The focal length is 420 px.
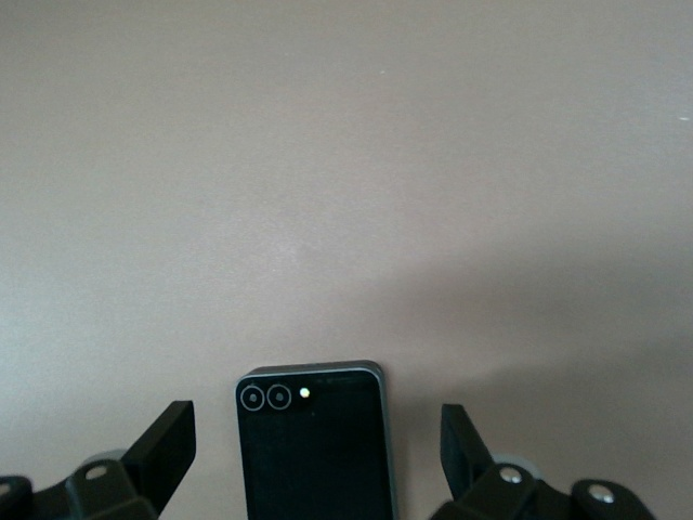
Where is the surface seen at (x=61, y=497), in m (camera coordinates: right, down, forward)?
(-0.070, 0.058, 0.102)

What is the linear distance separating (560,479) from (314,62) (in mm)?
234

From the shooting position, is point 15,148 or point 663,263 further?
point 15,148

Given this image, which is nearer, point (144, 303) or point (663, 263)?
point (663, 263)

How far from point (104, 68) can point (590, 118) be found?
9.98 inches

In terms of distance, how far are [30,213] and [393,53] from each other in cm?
22.0

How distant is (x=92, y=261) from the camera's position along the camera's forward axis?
23.1cm

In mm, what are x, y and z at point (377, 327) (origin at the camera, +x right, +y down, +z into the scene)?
(14, 33, 207)

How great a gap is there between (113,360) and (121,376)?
0.034 feet

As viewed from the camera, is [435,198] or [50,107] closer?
[435,198]

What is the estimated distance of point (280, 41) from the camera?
215 millimetres

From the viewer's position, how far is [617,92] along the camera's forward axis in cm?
19.0

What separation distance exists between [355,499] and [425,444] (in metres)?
0.042

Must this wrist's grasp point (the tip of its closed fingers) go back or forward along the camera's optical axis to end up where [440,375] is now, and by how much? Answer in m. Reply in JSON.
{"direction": "forward", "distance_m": 0.039}

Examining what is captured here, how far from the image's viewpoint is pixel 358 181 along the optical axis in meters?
0.208

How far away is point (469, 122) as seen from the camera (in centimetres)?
20.0

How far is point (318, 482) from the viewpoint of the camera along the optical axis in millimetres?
200

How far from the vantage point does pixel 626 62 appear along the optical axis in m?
0.189

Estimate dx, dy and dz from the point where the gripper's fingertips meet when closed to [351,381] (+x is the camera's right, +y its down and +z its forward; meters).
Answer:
(0.012, -0.004, 0.032)

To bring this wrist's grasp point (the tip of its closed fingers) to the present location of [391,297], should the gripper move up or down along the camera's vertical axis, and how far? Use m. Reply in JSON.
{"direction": "up", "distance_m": 0.042}

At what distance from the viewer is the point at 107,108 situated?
230mm

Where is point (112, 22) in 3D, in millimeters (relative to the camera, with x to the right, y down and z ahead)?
(-131, -133, 230)

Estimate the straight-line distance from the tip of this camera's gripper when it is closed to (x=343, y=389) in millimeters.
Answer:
33

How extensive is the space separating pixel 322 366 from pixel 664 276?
162mm

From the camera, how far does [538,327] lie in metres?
0.195
